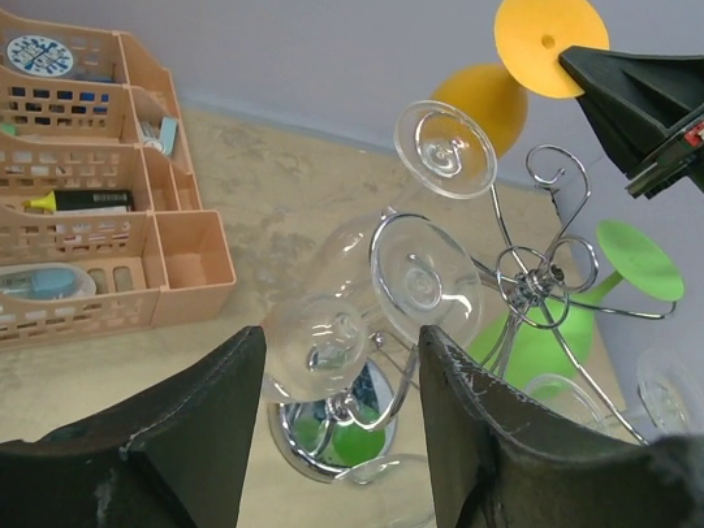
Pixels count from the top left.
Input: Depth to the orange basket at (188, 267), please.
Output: Approximately 56.4 cm
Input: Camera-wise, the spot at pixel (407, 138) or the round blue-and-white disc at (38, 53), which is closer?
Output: The spot at pixel (407, 138)
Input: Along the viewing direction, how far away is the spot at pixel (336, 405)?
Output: Approximately 55.8 cm
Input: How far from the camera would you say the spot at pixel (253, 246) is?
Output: Approximately 61.9 cm
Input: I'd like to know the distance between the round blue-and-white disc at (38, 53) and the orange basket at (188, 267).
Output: Approximately 26.8 cm
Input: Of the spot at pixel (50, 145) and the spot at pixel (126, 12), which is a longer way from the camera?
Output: The spot at pixel (126, 12)
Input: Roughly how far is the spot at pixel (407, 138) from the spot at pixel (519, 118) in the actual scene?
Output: Approximately 11.8 cm
